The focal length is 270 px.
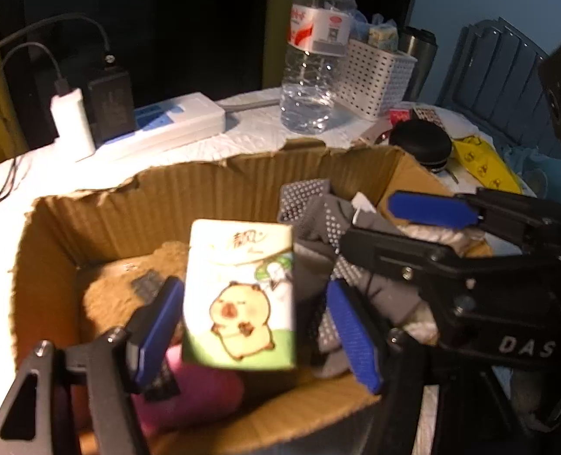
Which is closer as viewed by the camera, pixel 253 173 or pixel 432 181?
pixel 253 173

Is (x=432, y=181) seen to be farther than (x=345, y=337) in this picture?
Yes

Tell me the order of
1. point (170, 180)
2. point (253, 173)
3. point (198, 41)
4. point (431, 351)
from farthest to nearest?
point (198, 41) > point (253, 173) > point (170, 180) > point (431, 351)

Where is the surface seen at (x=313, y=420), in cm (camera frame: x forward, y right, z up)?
(6.9, 1.2, -6.2)

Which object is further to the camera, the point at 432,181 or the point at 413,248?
the point at 432,181

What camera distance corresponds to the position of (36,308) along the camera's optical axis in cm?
8.1

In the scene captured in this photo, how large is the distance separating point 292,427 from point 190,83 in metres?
0.86

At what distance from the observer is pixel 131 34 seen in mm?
450

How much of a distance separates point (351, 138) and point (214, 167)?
0.768ft

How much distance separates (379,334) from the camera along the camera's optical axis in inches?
3.11

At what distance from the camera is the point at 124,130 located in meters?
0.21

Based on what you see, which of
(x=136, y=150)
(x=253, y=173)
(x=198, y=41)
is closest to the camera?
(x=253, y=173)

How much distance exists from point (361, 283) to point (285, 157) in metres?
0.08

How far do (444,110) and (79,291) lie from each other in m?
0.56

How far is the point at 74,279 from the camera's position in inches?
5.13

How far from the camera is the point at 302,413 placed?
81mm

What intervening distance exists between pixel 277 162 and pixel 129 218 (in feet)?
0.31

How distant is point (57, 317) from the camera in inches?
3.89

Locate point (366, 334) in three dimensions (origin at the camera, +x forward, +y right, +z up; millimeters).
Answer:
(79, 29, -35)

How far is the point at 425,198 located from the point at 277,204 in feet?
0.32

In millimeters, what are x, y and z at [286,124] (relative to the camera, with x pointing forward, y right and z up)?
(311, 9, 127)

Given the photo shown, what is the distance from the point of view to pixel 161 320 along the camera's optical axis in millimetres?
83

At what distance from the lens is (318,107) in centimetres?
28.9
